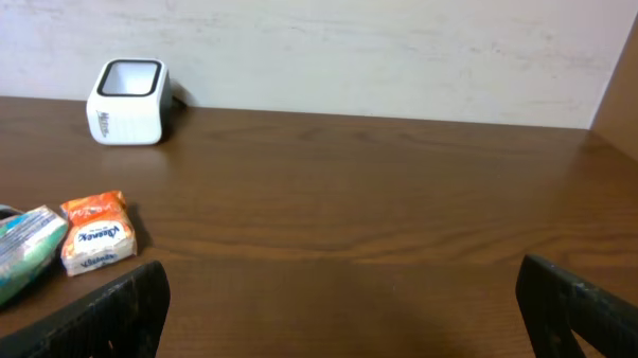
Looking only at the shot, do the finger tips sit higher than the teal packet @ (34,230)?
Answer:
No
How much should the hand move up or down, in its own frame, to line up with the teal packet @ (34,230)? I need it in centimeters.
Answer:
Down 8.1 cm
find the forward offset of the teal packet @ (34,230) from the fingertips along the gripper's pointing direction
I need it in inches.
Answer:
5.6 in
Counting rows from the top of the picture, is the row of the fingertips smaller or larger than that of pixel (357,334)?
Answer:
Smaller
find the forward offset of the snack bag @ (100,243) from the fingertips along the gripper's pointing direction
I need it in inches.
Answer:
6.1 in
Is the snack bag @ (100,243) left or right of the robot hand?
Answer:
Left
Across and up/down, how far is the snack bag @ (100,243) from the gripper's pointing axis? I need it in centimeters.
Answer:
Left 19.4 cm, down 10.2 cm
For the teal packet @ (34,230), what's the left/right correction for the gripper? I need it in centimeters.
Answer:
Left 23.0 cm
